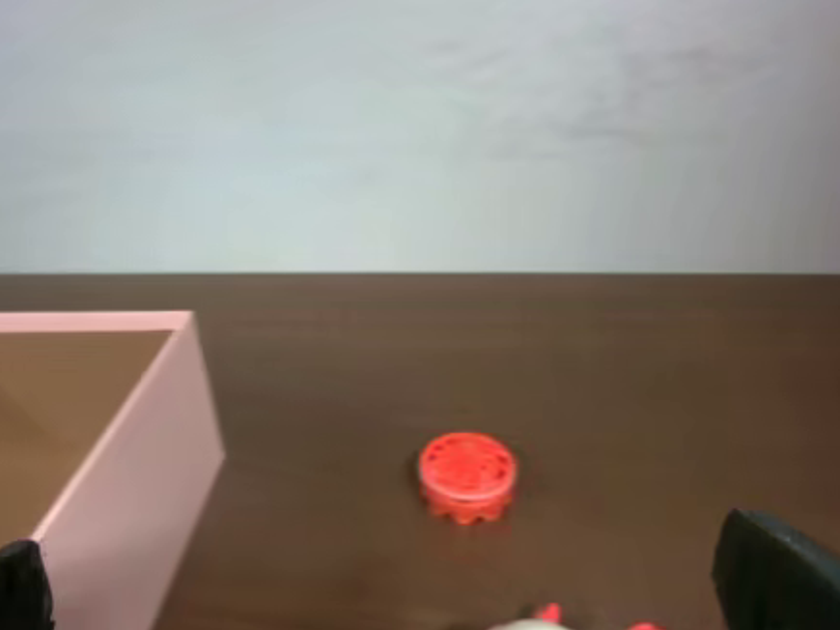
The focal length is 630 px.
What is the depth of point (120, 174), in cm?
62.0
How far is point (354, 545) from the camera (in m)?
0.330
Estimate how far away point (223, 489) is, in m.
0.373
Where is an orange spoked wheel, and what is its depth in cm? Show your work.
Pixel: (466, 462)
Edges: (420, 479), (514, 479)
Apparent size = 514 - 420 = 94 px
Real size: about 5.0 cm
Depth = focal length * real size / apparent size = 630 * 5.0 / 94 = 33.5 cm
